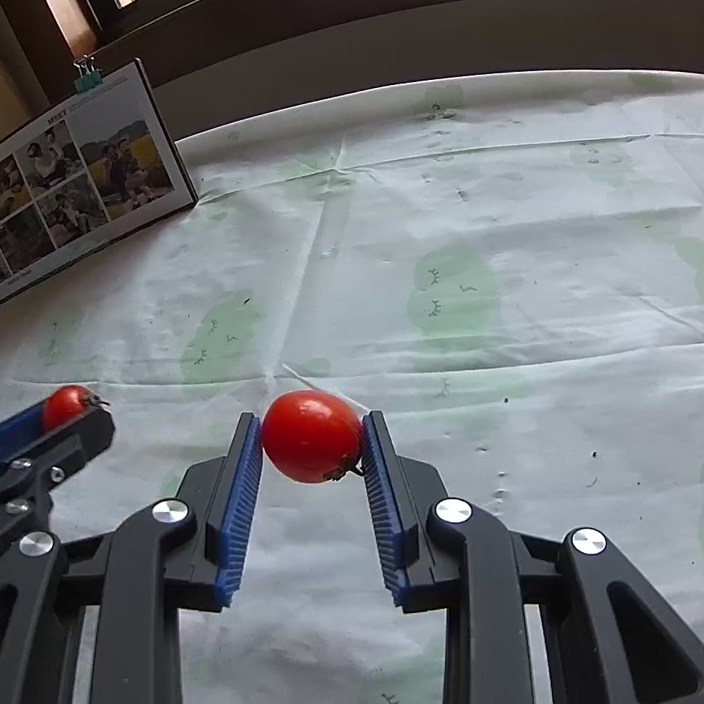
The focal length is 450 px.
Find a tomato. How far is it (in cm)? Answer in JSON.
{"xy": [313, 430], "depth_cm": 11.3}
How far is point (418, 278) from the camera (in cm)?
22.7
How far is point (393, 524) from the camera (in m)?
0.077
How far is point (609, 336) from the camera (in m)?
0.164
